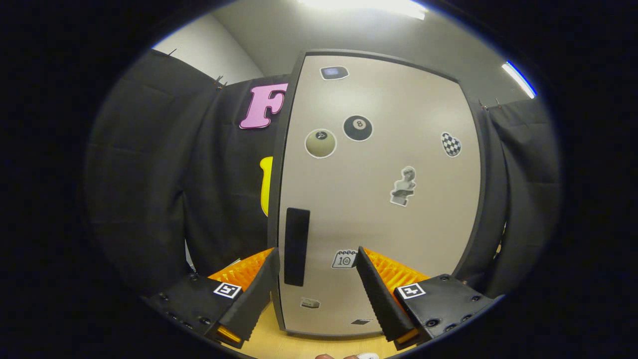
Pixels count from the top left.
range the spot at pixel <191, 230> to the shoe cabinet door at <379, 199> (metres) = 0.947
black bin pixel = not found
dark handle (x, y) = <296, 247>
